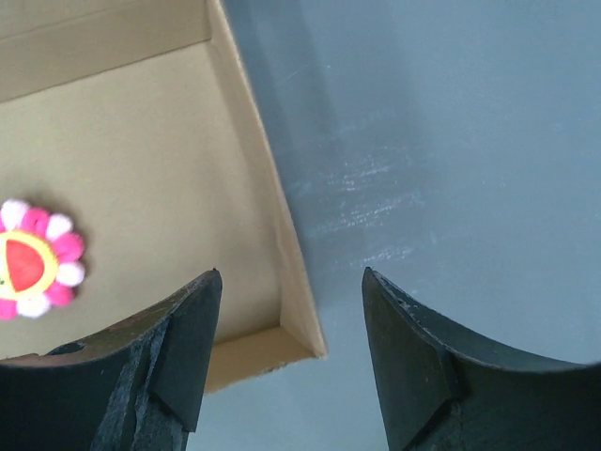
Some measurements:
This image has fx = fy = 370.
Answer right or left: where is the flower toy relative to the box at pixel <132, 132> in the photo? left
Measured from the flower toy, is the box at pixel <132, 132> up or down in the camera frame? up
